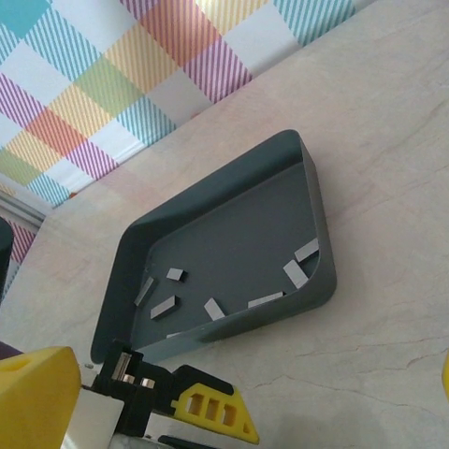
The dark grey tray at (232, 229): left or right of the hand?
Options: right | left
left
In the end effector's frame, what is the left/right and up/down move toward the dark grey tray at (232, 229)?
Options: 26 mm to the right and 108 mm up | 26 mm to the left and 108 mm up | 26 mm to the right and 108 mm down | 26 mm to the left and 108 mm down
26 mm to the left and 108 mm down
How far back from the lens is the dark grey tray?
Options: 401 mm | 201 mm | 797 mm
401 mm
